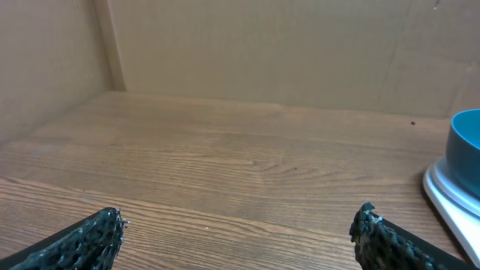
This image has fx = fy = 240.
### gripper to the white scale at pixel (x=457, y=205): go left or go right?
right

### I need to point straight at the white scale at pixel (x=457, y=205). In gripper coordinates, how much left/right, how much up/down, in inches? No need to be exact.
10 in right; 5 in down

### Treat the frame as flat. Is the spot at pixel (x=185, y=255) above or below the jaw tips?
below

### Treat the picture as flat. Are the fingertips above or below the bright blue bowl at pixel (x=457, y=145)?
below

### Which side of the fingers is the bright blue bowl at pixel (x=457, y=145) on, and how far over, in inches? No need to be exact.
10 in right

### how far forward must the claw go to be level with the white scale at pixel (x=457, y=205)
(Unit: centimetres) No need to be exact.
~15 cm

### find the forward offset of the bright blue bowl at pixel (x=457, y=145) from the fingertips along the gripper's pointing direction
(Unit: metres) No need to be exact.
~0.18 m

